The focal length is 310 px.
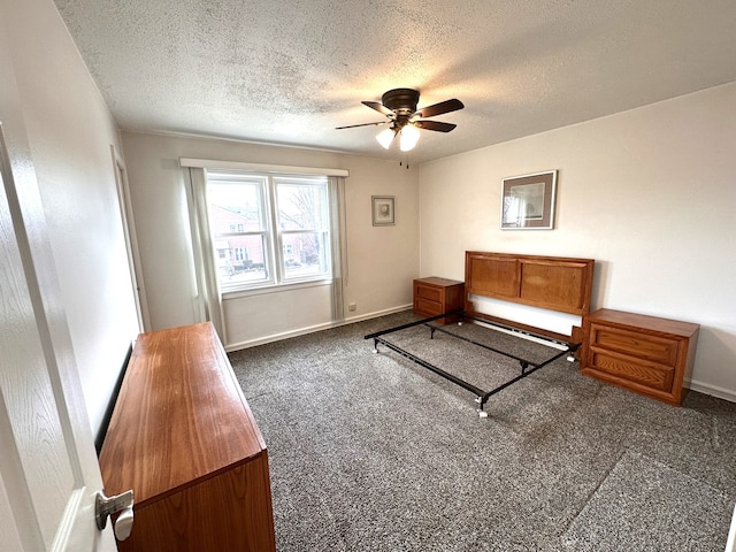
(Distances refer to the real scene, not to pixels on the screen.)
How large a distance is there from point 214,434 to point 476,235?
380 cm

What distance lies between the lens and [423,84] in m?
2.10

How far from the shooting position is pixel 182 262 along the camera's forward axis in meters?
3.21

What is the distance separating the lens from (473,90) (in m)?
2.23

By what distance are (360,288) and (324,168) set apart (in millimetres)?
1703

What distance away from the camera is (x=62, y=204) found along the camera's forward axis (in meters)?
1.12

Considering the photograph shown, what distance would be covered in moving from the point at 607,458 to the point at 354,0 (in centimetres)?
278

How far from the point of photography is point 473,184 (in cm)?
408

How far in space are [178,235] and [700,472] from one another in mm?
4348

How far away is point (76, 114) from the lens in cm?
146

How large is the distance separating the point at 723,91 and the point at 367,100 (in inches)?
102

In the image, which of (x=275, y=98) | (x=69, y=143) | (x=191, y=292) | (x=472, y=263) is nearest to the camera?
(x=69, y=143)

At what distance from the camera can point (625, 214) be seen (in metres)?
2.83

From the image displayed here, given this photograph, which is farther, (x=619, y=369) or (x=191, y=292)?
(x=191, y=292)

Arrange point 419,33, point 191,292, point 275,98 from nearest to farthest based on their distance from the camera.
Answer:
point 419,33 → point 275,98 → point 191,292

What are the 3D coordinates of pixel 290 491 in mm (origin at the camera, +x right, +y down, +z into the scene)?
(-427, 1187, 1694)

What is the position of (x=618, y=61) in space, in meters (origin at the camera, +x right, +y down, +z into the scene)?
(1.52, -1.31, 1.87)

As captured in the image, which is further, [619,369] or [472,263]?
[472,263]

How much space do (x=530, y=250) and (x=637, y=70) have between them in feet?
6.23

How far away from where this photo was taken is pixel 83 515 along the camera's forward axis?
56cm

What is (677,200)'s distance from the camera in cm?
252

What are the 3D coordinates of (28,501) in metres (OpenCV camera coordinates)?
(-0.44, 0.30, 0.40)

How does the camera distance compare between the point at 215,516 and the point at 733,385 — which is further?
the point at 733,385
